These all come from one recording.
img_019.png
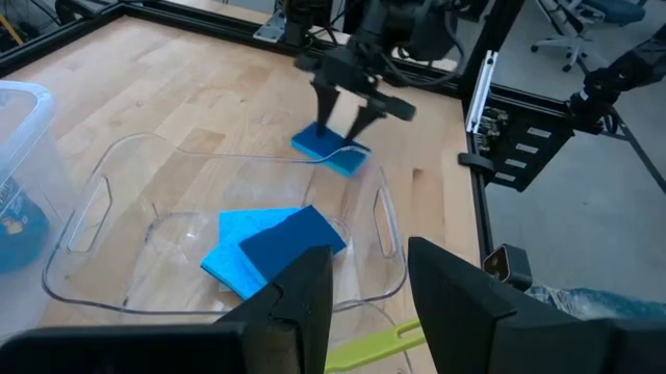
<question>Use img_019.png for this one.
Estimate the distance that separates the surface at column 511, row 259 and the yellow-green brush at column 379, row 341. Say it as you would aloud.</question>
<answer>twenty-one centimetres</answer>
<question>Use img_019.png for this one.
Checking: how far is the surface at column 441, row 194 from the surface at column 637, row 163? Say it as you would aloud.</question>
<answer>two hundred sixty centimetres</answer>
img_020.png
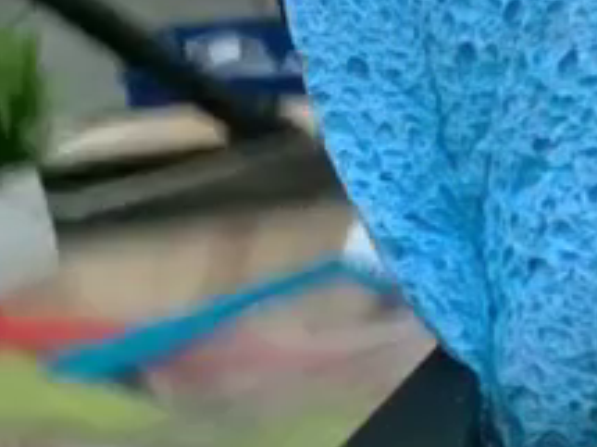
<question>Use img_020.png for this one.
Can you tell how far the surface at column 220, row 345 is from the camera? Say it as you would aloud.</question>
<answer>thirty-eight centimetres</answer>
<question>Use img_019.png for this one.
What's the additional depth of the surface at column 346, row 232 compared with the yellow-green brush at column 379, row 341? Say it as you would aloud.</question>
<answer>nineteen centimetres</answer>
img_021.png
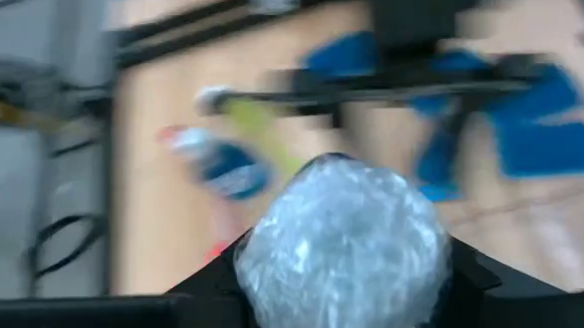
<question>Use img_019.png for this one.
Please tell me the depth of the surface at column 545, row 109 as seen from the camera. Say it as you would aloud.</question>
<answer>sixty-seven centimetres</answer>
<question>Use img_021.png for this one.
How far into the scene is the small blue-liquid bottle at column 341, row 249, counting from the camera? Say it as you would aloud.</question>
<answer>seven centimetres</answer>
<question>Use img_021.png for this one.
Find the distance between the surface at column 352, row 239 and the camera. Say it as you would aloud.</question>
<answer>seven centimetres</answer>
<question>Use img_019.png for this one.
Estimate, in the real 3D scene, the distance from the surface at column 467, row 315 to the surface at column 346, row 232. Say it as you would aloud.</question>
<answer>thirty-five centimetres</answer>
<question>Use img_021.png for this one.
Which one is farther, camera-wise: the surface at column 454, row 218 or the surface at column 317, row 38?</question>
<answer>the surface at column 317, row 38</answer>
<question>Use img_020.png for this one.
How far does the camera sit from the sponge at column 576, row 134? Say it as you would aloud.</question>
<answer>nine centimetres</answer>
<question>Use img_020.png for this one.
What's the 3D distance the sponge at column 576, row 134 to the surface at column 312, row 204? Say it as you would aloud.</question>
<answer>forty-five centimetres</answer>
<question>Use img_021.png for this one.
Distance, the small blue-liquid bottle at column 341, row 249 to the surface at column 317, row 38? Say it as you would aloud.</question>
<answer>fifty-one centimetres</answer>
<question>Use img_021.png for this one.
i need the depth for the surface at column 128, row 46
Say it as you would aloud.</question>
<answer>sixty-one centimetres</answer>
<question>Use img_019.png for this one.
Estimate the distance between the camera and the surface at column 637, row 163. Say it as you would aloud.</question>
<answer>two hundred twenty-six centimetres</answer>
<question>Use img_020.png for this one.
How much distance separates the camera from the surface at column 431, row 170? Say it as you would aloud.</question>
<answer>nine centimetres</answer>
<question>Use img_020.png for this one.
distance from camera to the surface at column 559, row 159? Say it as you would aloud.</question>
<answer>nine centimetres</answer>
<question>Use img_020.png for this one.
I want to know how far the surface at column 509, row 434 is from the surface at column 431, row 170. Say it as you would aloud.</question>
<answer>three centimetres</answer>
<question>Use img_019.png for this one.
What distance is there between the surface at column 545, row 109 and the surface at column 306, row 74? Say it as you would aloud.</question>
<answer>forty-eight centimetres</answer>
